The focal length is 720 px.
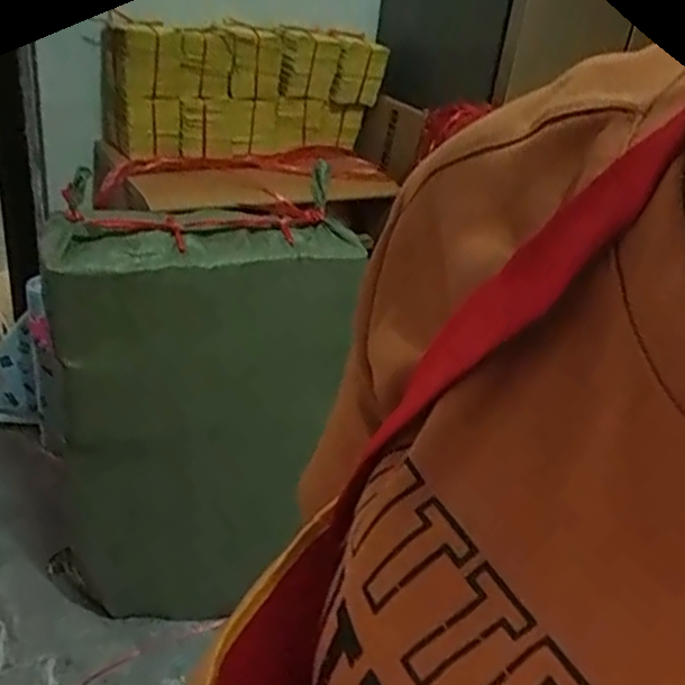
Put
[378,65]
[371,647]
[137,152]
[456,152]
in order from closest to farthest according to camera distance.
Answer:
[371,647] → [456,152] → [137,152] → [378,65]

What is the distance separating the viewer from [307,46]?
1.89 m

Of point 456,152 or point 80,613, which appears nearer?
point 456,152

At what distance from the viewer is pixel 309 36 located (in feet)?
6.28

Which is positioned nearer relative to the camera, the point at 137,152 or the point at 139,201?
the point at 139,201

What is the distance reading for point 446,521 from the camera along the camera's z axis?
0.18m

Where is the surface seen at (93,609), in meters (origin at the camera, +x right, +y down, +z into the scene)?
(-0.553, 0.593, 1.601)

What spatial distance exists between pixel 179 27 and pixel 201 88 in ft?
0.56

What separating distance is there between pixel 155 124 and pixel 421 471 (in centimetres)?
166.5

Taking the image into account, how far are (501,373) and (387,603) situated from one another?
0.07 metres

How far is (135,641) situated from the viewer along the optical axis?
1.51 m

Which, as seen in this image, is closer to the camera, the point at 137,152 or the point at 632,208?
the point at 632,208

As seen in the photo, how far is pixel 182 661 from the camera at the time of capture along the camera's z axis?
148.4 cm

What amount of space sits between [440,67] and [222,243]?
0.73 metres

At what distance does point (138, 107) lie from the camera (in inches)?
65.70

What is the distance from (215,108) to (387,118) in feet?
1.57

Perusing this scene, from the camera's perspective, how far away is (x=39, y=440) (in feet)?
6.96

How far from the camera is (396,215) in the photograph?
0.27m

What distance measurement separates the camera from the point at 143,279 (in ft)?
3.74

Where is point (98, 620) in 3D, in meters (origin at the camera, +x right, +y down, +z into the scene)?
(-0.526, 0.599, 1.551)

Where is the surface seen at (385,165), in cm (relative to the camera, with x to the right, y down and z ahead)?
(11.3, -46.4, 188.8)

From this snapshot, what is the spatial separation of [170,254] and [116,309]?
12.6cm

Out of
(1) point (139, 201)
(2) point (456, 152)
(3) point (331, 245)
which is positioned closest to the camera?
(2) point (456, 152)
